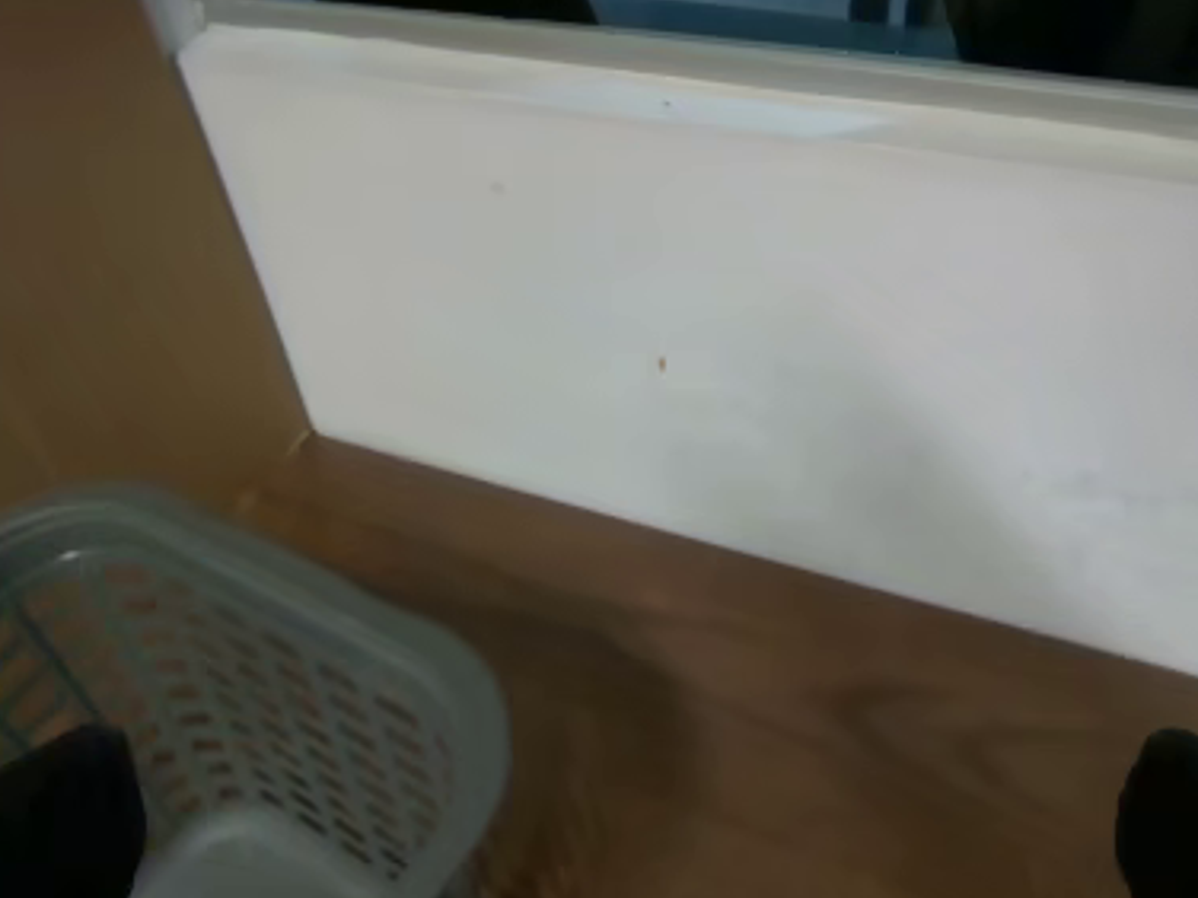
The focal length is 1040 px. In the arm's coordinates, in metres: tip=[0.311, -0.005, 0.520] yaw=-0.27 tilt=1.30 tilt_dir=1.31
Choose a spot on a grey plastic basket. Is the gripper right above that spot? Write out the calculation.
Grey plastic basket: pixel (307, 708)
Spot straight below the gripper: below the picture
Error right in the picture ≈ -0.169 m
Error up in the picture ≈ 0.235 m
Picture right, in the arm's axes = (cos(yaw), sin(yaw)) = (cos(-0.27), sin(-0.27)) = (0.964, -0.267)
Picture up, in the arm's axes = (-sin(yaw), cos(yaw)) = (0.267, 0.964)
Move = error right × picture right + error up × picture up = -0.169 × (0.964, -0.267) + 0.235 × (0.267, 0.964) = (-0.100, 0.272) m
Goal = tip + move = (0.311, -0.005) + (-0.100, 0.272) = (0.211, 0.267) m
Length of the move = √((-0.100)² + 0.272²) = 0.290 m
Lined up (within 0.02 m)? 0.290 ≥ 0.02, so no
